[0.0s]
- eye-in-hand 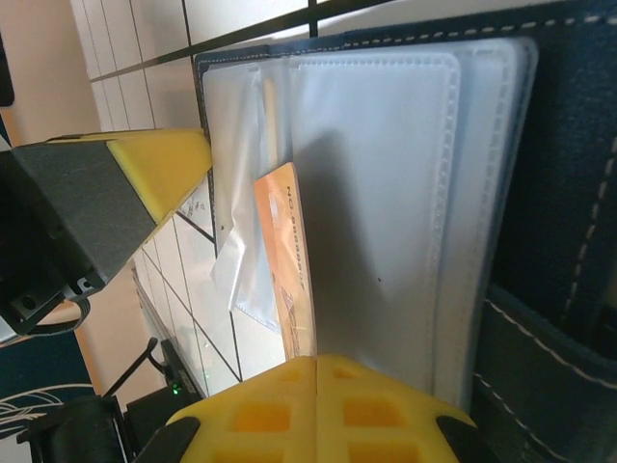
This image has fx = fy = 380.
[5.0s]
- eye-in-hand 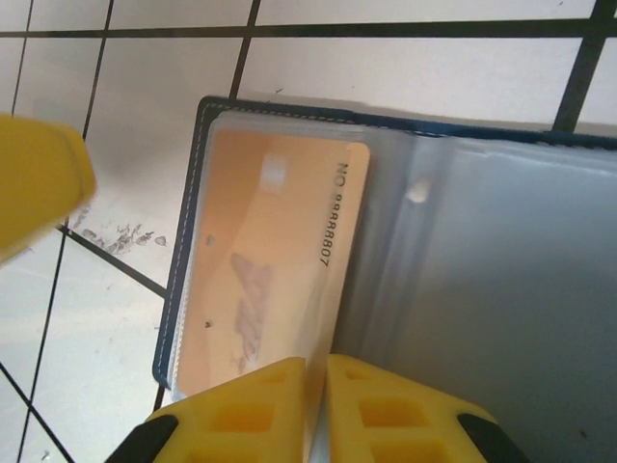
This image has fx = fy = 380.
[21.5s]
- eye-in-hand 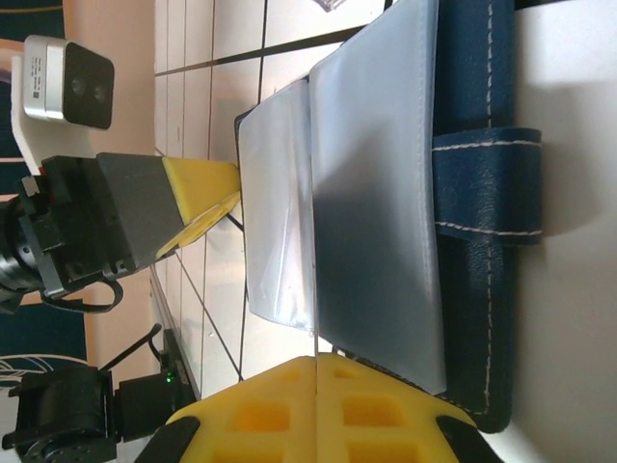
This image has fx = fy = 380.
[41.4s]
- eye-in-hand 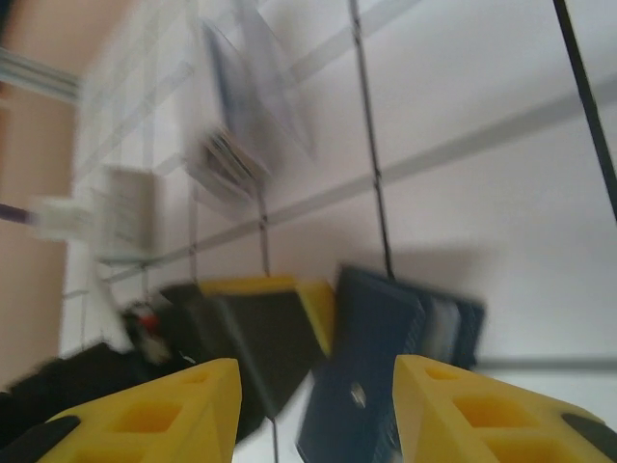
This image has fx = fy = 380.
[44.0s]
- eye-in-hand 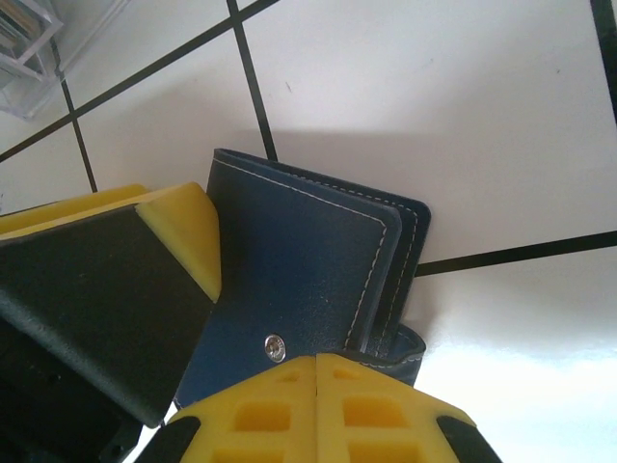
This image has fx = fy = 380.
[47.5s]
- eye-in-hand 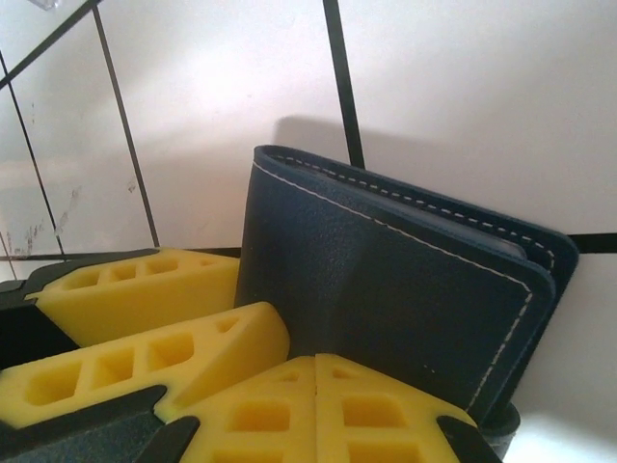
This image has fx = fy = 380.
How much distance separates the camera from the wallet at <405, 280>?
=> 3.2 in or so.
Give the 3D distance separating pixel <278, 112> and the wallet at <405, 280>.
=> Somewhere around 2.3 in.
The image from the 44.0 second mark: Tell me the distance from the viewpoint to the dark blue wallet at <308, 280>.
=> 4.2 in.
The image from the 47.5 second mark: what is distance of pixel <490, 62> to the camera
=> Estimated at 2.9 in.
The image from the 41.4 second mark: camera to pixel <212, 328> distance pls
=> The camera is 6.2 in from pixel <212, 328>.
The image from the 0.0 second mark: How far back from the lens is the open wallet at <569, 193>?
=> Estimated at 2.4 in.
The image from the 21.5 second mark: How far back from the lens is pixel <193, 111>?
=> Estimated at 13.3 in.
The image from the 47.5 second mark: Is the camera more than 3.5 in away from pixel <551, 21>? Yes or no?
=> No
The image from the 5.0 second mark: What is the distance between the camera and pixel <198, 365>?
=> Its depth is about 4.8 in.
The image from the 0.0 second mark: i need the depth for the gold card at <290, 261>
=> Roughly 3.9 in from the viewpoint.
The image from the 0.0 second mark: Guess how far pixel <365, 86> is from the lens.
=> Roughly 3.3 in.
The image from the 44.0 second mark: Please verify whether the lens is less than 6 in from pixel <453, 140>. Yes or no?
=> Yes
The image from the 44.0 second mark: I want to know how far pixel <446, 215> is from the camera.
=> Close to 4.6 in.
